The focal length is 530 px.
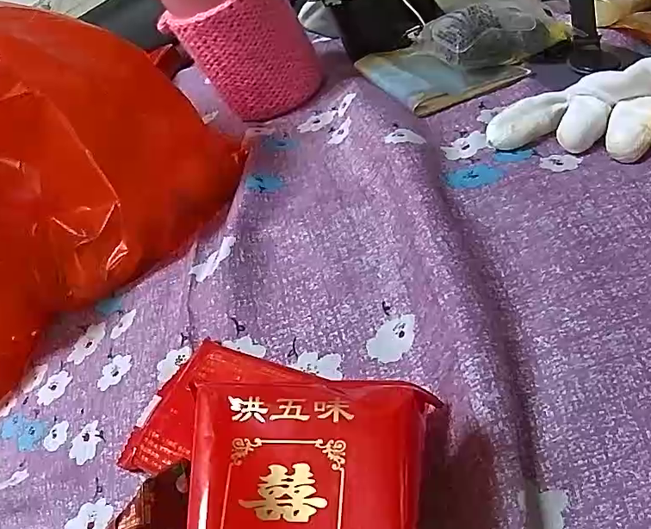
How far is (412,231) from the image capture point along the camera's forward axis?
0.211 m

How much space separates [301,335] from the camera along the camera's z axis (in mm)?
206

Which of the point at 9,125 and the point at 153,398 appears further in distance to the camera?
the point at 9,125

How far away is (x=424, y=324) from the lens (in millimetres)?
185

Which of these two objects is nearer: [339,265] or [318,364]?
[318,364]

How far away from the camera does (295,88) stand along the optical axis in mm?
361

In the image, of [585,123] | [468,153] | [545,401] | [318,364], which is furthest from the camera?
[468,153]

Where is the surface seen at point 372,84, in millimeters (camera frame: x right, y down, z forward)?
(32, -121, 340)

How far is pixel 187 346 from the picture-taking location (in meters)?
0.222

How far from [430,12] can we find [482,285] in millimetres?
273

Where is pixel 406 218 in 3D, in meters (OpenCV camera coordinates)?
(0.033, -0.020, 0.218)

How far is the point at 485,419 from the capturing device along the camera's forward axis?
0.144 meters

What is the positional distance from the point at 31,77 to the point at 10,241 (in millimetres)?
91

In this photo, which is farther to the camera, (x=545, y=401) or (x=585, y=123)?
(x=585, y=123)

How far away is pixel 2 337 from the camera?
259 mm

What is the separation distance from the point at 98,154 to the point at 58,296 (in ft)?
0.279

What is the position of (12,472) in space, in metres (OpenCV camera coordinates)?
(-0.158, 0.096, 0.217)

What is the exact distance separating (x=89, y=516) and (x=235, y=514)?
122 mm

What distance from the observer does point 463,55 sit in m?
0.296

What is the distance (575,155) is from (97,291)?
253 millimetres

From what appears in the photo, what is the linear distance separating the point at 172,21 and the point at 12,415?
269 mm

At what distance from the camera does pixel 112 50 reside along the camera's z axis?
0.265 metres

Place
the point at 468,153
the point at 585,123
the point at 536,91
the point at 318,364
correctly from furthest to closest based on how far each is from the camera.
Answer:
the point at 536,91, the point at 468,153, the point at 585,123, the point at 318,364
